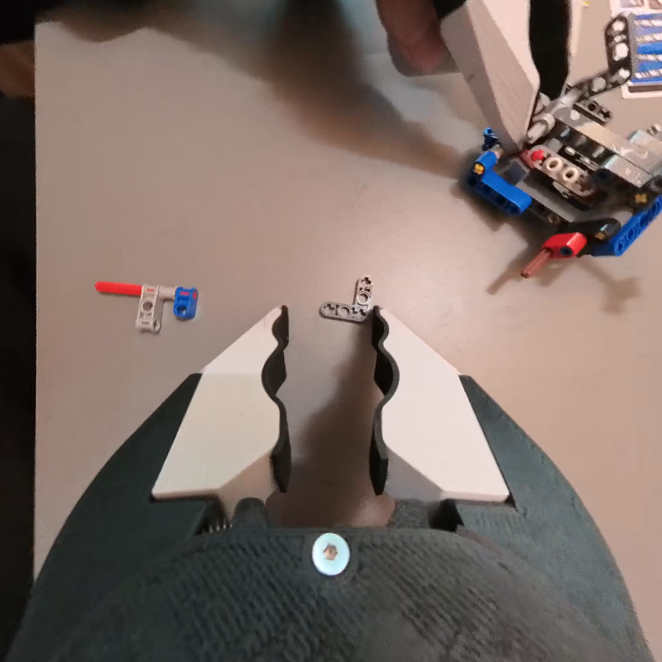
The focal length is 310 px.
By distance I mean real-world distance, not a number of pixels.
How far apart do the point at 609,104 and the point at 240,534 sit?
0.834 ft

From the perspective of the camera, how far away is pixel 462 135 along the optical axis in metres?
0.167

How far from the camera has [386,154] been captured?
6.51 inches

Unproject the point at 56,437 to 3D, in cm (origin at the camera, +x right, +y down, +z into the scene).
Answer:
(-13.2, 5.2, 14.8)

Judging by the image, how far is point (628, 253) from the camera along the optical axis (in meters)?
0.161

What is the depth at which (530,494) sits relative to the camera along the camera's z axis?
61mm

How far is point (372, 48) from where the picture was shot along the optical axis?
0.171 m

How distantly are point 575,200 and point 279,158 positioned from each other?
0.141 meters

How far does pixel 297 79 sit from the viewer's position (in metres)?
0.169

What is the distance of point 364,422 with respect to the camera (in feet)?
0.498

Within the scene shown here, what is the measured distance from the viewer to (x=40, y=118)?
164 mm

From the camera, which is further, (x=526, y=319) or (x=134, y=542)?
(x=526, y=319)

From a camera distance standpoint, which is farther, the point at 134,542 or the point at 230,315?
the point at 230,315

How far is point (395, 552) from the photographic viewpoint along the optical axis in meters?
0.049

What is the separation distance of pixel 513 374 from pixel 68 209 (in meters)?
0.240

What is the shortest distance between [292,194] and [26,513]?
0.202 meters

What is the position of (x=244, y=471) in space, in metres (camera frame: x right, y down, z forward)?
(-0.018, 0.030, 0.065)

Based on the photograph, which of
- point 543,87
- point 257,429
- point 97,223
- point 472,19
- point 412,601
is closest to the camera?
point 412,601

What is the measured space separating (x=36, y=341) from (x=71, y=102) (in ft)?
0.411

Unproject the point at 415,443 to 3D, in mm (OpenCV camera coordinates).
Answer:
(19, 26, 71)

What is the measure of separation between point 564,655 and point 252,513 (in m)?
0.049

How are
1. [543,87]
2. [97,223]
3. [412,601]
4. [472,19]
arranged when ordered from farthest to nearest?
[97,223] > [543,87] > [472,19] > [412,601]

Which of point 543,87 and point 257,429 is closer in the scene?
point 257,429
